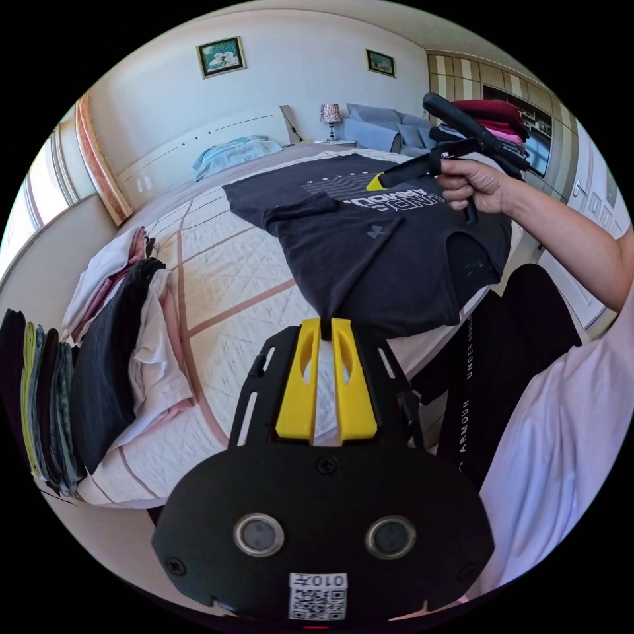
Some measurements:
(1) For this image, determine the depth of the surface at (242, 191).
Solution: Estimated at 498 mm.
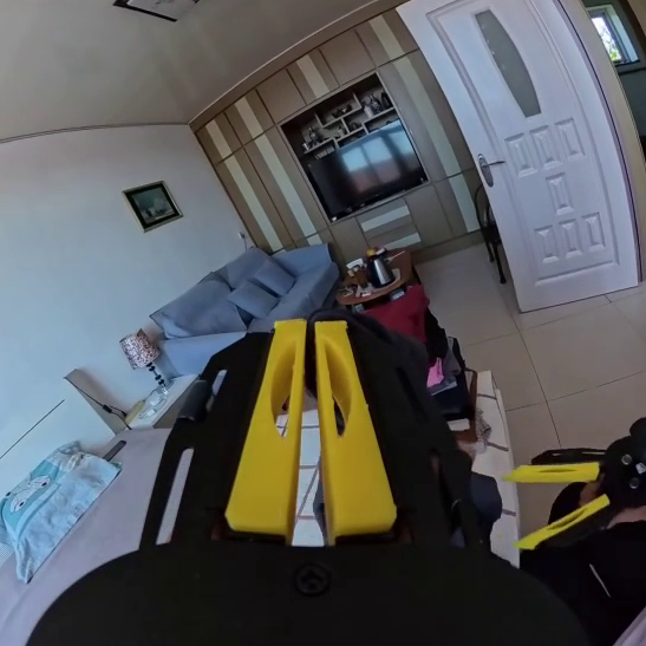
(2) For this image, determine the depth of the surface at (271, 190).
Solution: Estimated at 3831 mm.
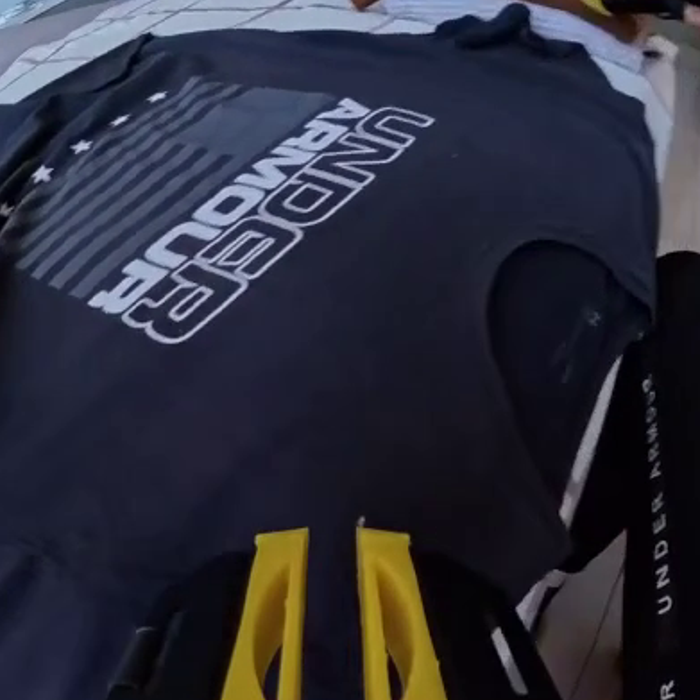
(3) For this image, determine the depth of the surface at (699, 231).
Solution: Estimated at 1347 mm.
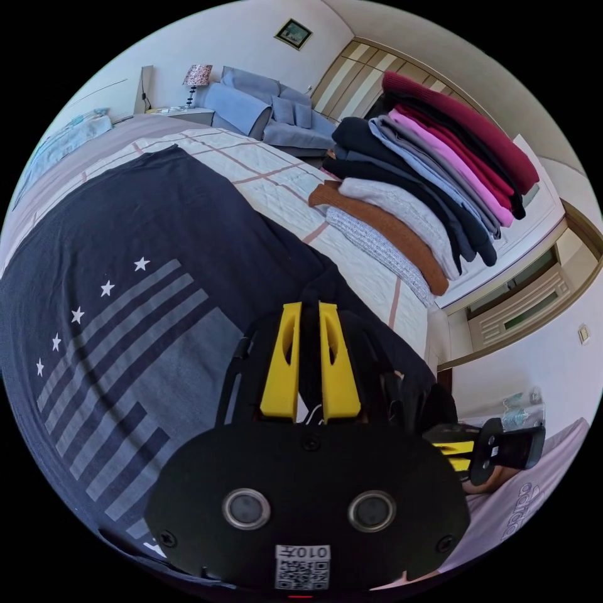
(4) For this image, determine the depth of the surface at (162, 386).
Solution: Estimated at 113 mm.
